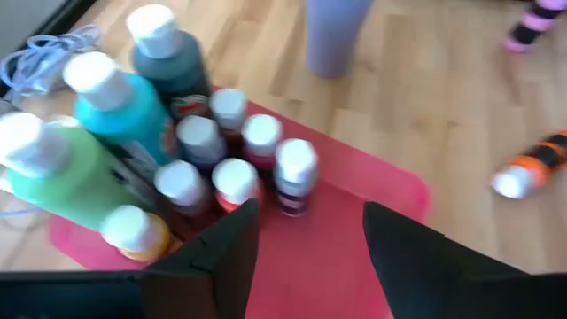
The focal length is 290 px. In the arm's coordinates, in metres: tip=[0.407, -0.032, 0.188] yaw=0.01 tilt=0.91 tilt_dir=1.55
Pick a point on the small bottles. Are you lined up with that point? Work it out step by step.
Small bottles: pixel (235, 164)
Where the gripper would land, going straight down: (290, 287)
Error right in the image ~ -0.044 m
Error up in the image ~ 0.063 m
Image right, in the arm's axes = (cos(yaw), sin(yaw)) = (cos(0.01), sin(0.01)) = (1.000, 0.010)
Image up, in the arm's axes = (-sin(yaw), cos(yaw)) = (-0.010, 1.000)
Move = error right * image right + error up * image up = -0.044 * (1.000, 0.010) + 0.063 * (-0.010, 1.000) = (-0.045, 0.063) m
Target = tip + move = (0.407, -0.032) + (-0.045, 0.063) = (0.362, 0.031) m
Length of the move = sqrt((-0.045)**2 + 0.063**2) = 0.077 m
Lined up (within 0.02 m)? 0.077 >= 0.02, so no
